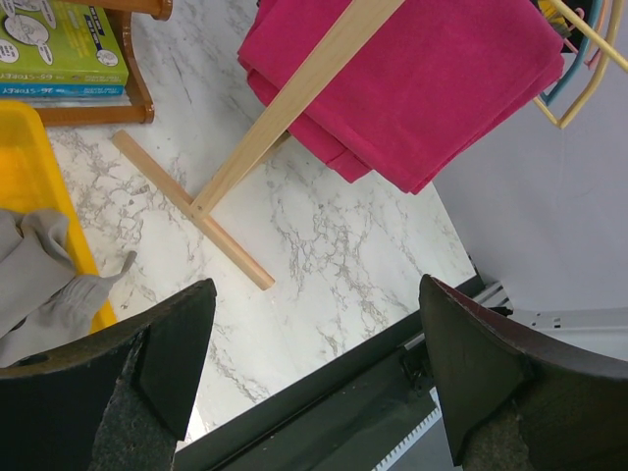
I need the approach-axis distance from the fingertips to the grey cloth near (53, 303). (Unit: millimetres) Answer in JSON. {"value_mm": 76}
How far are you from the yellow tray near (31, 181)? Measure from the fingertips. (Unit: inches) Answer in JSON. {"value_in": 16}
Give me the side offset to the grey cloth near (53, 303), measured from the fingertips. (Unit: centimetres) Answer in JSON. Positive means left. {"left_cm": 22}
